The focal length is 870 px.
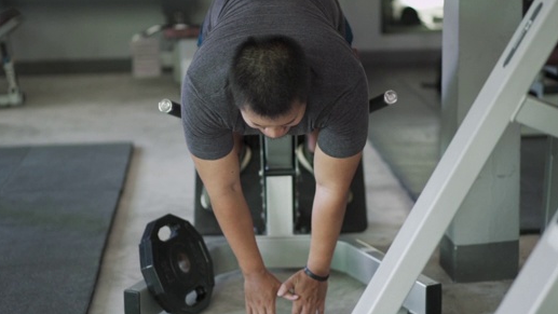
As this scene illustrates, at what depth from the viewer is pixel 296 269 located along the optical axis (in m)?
2.60

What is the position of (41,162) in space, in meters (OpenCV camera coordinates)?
(-1.07, 0.02, 3.90)

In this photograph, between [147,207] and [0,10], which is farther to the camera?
[147,207]

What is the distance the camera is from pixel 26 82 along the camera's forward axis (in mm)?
6196

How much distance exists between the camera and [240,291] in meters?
2.47

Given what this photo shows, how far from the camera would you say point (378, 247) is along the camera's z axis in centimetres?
278

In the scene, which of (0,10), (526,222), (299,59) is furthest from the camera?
(526,222)

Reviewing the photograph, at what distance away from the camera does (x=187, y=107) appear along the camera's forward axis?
1725 millimetres

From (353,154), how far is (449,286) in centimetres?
77

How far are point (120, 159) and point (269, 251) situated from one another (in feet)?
5.28

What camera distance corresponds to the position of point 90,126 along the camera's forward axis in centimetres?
474

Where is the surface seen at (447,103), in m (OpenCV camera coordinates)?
(0.47, -0.15, 2.41)

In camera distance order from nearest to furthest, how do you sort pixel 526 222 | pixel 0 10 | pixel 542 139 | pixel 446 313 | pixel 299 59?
pixel 0 10, pixel 299 59, pixel 446 313, pixel 526 222, pixel 542 139

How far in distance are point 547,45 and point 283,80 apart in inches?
18.6

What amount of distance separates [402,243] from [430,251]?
2.3 inches

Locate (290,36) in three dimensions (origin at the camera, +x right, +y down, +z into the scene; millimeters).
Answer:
(22, -223, 1606)

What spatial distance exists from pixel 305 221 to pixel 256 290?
807mm

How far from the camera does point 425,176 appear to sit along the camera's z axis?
3.58m

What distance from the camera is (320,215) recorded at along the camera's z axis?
1.97 meters

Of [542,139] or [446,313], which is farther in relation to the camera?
[542,139]

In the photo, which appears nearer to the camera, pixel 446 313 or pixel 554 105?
pixel 554 105

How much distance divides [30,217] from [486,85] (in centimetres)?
200

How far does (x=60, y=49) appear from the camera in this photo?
21.3 feet
